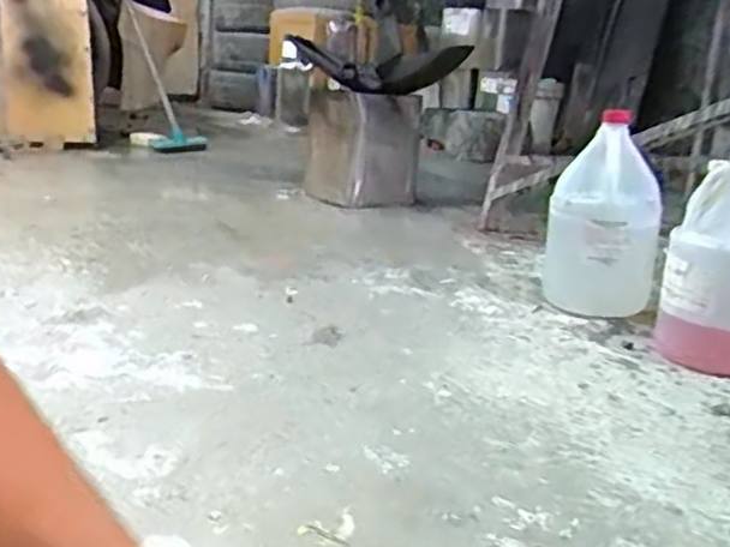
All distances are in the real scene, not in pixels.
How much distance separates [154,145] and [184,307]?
1.86m

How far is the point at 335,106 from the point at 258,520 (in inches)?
59.78

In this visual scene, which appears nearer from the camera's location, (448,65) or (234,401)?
(234,401)

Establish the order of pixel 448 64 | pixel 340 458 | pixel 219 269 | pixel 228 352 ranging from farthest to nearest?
pixel 448 64
pixel 219 269
pixel 228 352
pixel 340 458

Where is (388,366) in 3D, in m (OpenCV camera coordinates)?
(0.029, 0.117, 0.970)

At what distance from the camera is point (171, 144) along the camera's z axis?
2820 millimetres

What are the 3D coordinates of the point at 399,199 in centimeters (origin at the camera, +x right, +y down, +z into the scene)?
(9.1, -19.8, 207.2)

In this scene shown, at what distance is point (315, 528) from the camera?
2.026ft

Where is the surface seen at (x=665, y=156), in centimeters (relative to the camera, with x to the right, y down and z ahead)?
(76.8, -29.9, 197.9)

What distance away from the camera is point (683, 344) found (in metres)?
1.04

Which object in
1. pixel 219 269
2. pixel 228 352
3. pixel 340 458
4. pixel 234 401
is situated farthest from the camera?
pixel 219 269

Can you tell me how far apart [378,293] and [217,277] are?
0.903ft

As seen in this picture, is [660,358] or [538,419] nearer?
[538,419]

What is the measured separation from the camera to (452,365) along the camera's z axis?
990 millimetres

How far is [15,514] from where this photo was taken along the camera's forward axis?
0.835 ft

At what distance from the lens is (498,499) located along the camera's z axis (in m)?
0.68

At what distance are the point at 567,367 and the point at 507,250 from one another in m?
0.63

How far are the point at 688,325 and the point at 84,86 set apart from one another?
83.11 inches

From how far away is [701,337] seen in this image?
101.8 cm

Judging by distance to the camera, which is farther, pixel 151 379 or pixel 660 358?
pixel 660 358

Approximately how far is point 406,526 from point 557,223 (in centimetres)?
74.6

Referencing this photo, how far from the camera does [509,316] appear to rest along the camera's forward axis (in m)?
1.21

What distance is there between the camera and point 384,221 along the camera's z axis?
1.89m
